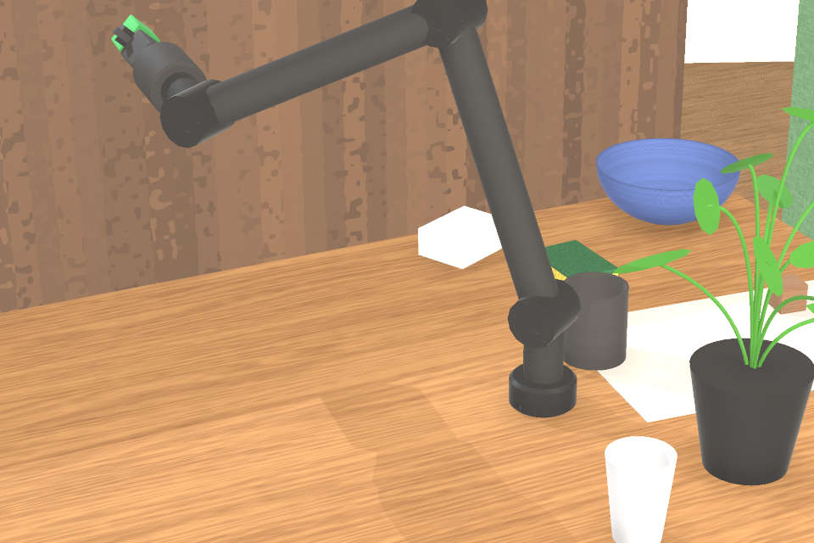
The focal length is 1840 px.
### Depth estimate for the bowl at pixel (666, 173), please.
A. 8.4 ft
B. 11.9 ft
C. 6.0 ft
A

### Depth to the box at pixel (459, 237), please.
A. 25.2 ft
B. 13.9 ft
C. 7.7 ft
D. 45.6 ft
C

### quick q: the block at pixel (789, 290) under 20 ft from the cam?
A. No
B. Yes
B

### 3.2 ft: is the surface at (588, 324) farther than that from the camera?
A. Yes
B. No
A

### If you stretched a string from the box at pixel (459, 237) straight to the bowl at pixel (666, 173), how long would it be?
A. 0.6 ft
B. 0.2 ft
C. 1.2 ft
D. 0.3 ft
C

